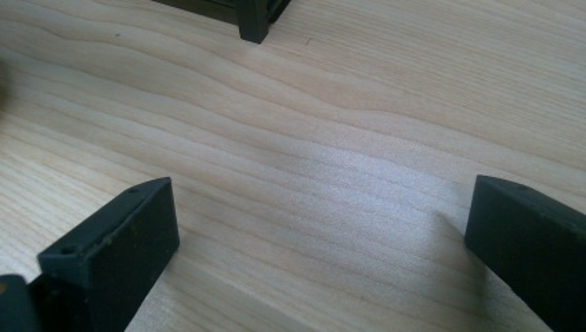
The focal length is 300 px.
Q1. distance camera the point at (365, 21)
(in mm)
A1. 158 mm.

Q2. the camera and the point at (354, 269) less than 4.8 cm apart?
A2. No.

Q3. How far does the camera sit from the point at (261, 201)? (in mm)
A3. 109 mm.

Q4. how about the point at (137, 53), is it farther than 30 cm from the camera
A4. No.

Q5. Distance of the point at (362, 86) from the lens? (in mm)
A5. 136 mm.

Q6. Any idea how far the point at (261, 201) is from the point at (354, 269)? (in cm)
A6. 3.9 cm.

